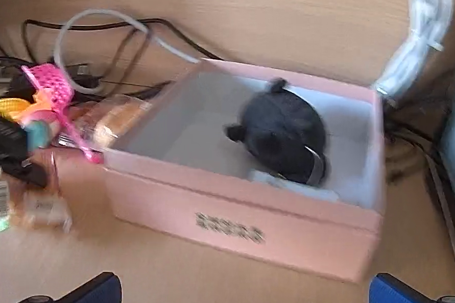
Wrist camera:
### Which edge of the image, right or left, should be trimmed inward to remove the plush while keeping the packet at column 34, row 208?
right

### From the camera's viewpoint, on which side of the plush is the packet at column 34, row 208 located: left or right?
left

